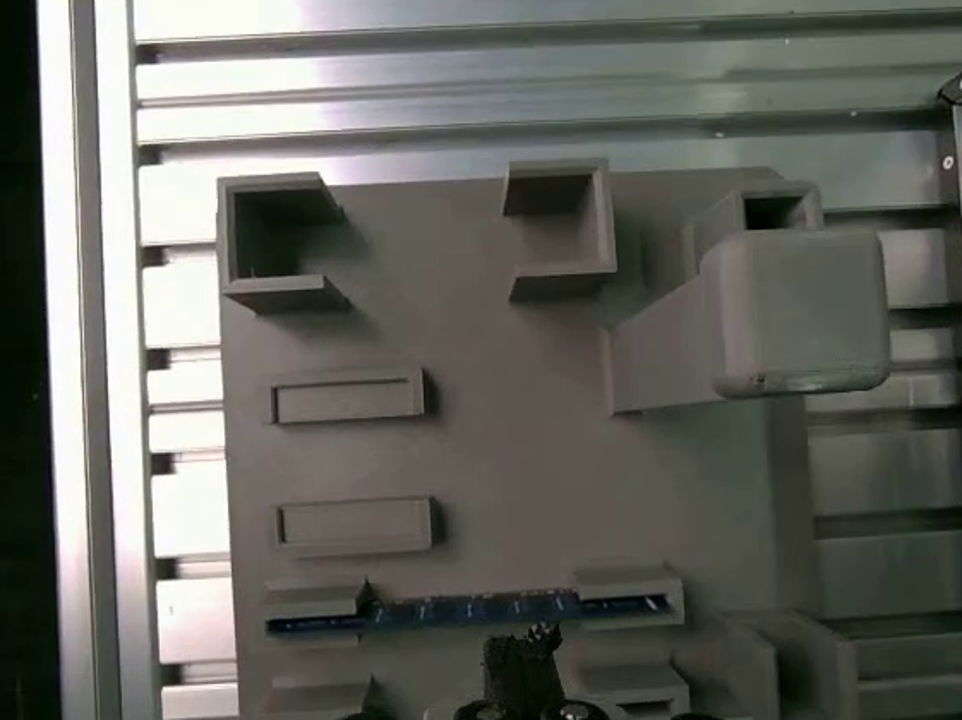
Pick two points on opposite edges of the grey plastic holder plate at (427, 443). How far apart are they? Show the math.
Actual size ~ 21.7 cm
Edge pixels: (229, 472), (805, 445)
Size in the image = sqrt((805 - 229)**2 + (472 - 445)**2) = 577 px
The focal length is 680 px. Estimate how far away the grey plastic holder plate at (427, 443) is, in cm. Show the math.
Distance = focal length * actual size / size in the image = 680 * 21.7 / 577 = 25.6 cm
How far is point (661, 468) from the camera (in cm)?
25.5
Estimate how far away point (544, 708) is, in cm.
12.1
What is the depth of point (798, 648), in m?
0.234
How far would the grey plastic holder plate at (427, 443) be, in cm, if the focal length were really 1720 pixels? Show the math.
Distance = focal length * actual size / size in the image = 1720 * 21.7 / 577 = 64.7 cm
